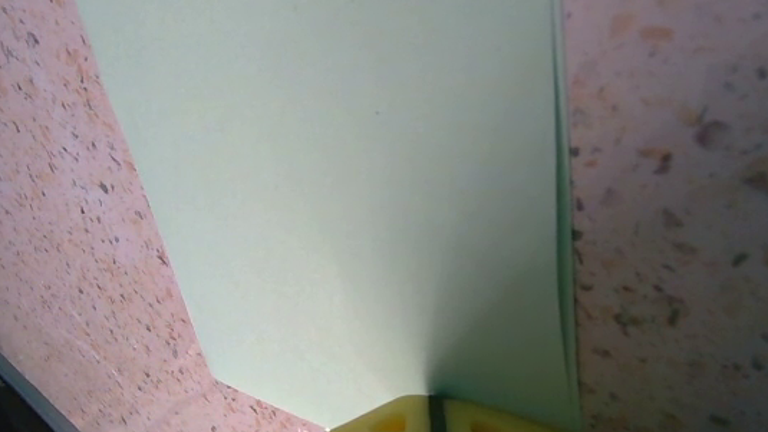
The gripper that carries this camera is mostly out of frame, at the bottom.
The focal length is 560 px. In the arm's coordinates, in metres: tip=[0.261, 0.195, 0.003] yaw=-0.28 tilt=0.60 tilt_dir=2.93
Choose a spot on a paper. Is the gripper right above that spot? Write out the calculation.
Paper: pixel (348, 127)
Where the gripper would land: (446, 424)
Offset right in the picture ≈ -0.015 m
Offset up in the picture ≈ 0.050 m
Picture right, in the arm's axes = (cos(yaw), sin(yaw)) = (cos(-0.28), sin(-0.28)) = (0.961, -0.276)
Picture up, in the arm's axes = (-sin(yaw), cos(yaw)) = (0.276, 0.961)
Move = offset right · picture right + offset up · picture up = -0.015 · (0.961, -0.276) + 0.050 · (0.276, 0.961) = (-0.001, 0.052) m
Target = tip + move = (0.261, 0.195) + (-0.001, 0.052) = (0.260, 0.247) m
Length of the move = √((-0.001)² + 0.052²) = 0.052 m
Lined up (within 0.02 m)? 0.052 ≥ 0.02, so no
